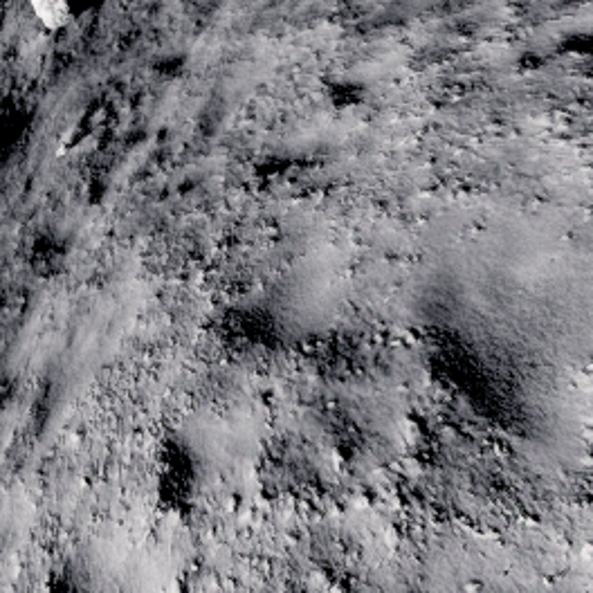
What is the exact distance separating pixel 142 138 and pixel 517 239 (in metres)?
6.83

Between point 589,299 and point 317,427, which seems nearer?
point 589,299

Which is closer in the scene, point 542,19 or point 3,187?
point 542,19

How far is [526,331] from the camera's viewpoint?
13.1 ft

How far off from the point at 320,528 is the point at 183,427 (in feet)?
4.78

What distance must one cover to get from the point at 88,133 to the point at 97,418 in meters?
6.95

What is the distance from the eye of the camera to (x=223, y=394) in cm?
500

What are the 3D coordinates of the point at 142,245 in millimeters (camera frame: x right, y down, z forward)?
(-1651, -546, 7493)

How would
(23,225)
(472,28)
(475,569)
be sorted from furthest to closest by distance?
1. (23,225)
2. (472,28)
3. (475,569)

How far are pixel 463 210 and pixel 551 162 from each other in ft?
1.88

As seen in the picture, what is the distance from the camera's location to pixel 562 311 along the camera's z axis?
395 cm

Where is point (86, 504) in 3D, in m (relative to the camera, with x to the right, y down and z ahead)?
(-1.50, 1.44, 5.12)

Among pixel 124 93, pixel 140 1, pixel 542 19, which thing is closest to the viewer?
pixel 542 19

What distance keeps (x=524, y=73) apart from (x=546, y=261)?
2023mm

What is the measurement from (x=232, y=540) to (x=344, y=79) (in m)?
4.85

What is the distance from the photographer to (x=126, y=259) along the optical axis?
7.49m

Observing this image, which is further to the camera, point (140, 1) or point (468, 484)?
point (140, 1)

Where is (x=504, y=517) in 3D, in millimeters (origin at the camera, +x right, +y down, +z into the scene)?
(807, 878, 3398)

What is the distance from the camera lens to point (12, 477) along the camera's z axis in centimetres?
603

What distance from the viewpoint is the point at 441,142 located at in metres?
5.58

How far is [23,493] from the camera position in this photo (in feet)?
18.9

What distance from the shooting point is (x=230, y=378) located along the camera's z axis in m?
5.08

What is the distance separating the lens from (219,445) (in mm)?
4677
